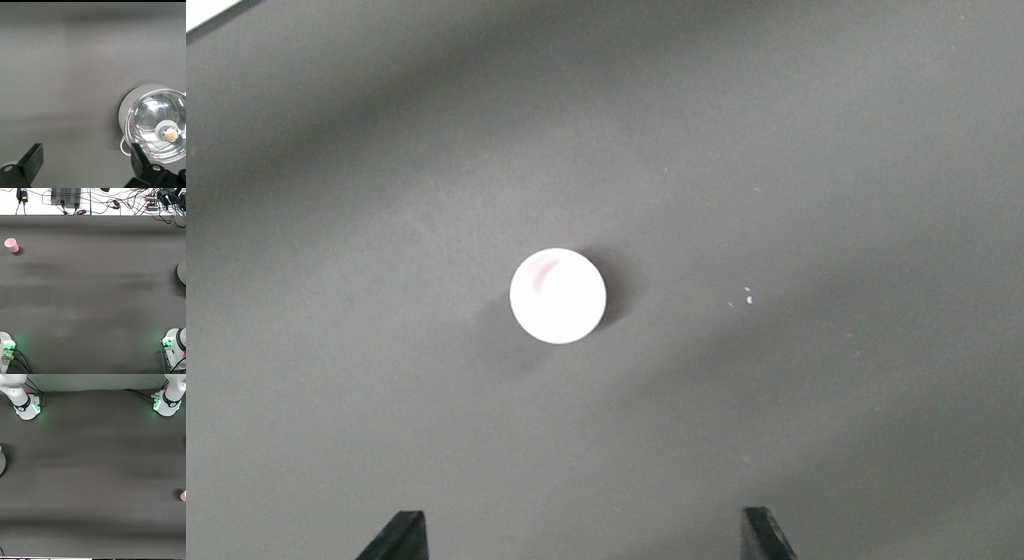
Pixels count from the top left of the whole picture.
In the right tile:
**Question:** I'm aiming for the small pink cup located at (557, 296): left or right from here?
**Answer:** left

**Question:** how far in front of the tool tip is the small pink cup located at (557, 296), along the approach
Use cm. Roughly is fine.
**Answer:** ~36 cm

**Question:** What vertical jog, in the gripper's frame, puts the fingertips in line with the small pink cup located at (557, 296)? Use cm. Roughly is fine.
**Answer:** 7 cm up

